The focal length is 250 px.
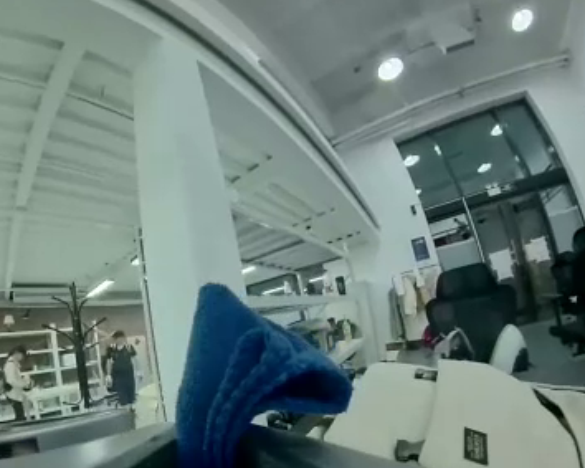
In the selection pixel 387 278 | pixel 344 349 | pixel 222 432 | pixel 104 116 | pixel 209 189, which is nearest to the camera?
pixel 222 432

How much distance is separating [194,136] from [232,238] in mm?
397

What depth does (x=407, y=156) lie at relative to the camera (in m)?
5.94

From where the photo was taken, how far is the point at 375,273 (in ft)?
18.16

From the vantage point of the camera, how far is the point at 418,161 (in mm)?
5805

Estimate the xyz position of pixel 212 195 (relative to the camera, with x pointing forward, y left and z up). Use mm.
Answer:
(801, 253, 131)

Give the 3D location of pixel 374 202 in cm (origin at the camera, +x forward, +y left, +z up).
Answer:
(586.7, -180.9, 71.5)

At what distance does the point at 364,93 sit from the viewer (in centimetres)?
587.0

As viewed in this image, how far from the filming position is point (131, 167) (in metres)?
1.96

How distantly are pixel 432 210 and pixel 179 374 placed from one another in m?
5.96

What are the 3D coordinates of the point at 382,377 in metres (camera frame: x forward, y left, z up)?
(0.389, -0.167, -0.230)

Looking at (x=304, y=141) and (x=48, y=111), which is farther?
(x=304, y=141)

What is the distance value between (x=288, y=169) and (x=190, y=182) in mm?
1832

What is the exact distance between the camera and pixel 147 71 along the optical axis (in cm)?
96.5

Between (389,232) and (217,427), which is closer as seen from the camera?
(217,427)

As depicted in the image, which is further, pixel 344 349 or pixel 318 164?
pixel 318 164

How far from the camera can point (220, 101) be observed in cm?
150.8

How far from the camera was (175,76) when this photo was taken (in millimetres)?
916

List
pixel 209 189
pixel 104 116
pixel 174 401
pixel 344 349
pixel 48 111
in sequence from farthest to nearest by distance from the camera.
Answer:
pixel 344 349
pixel 104 116
pixel 48 111
pixel 209 189
pixel 174 401

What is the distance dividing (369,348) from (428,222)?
113.20 inches

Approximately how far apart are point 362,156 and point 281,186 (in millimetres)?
3690

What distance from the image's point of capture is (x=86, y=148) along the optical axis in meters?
1.55

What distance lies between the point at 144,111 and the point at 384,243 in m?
5.37
